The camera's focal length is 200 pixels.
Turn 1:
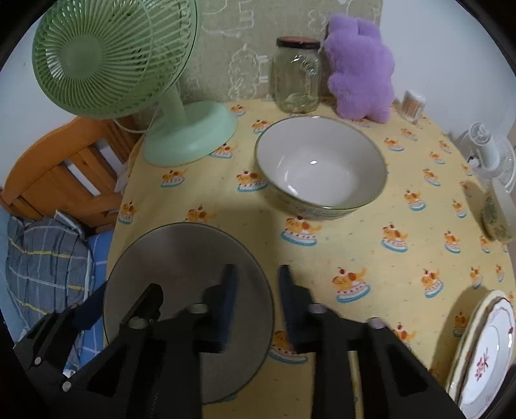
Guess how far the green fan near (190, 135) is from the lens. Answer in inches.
The camera sees the green fan near (190, 135) at a depth of 10.8 in.
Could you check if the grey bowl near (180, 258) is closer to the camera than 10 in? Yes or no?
Yes
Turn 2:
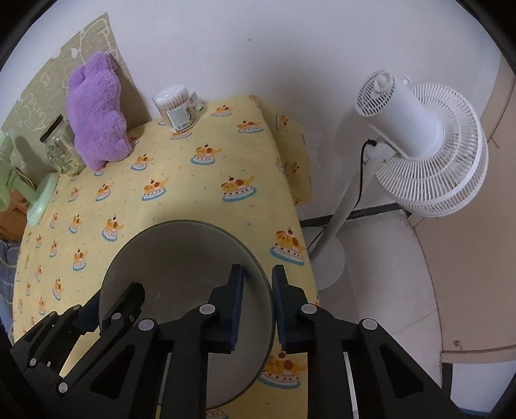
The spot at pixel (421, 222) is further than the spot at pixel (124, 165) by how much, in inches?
The depth gap between the spot at pixel (124, 165) and the farther spot at pixel (421, 222) is 20.6 in.
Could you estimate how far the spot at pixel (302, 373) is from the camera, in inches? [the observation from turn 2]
The camera is separated from the spot at pixel (302, 373) by 5.0 in.
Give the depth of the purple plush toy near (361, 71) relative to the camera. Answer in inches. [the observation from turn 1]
From where the picture was taken, the purple plush toy near (361, 71) is about 8.9 in away.
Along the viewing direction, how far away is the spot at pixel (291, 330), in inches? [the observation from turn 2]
The camera is separated from the spot at pixel (291, 330) by 2.8 in.
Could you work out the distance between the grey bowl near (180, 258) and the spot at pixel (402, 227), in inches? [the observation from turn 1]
Taking depth into account, the grey bowl near (180, 258) and the spot at pixel (402, 227) are 9.5 in apart.
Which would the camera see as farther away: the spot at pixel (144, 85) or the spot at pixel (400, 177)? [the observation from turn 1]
Between the spot at pixel (144, 85) and the spot at pixel (400, 177), the more distant from the lens is the spot at pixel (400, 177).
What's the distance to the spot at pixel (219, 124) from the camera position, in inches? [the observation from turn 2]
Looking through the camera, the spot at pixel (219, 124) is about 11.1 in away.
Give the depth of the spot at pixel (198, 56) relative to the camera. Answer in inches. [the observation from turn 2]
The scene depth at the spot at pixel (198, 56) is 9.8 in.
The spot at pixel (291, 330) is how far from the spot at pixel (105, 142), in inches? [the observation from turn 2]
The real-world distance between the spot at pixel (105, 142) and the spot at pixel (291, 330) is approximately 14.0 in.
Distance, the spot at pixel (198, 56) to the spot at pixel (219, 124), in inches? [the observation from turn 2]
Between the spot at pixel (198, 56) and the spot at pixel (219, 124), the distance is 5.8 in.
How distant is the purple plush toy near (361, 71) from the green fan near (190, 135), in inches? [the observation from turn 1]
The actual distance between the green fan near (190, 135) and the purple plush toy near (361, 71) is close to 12.0 in.
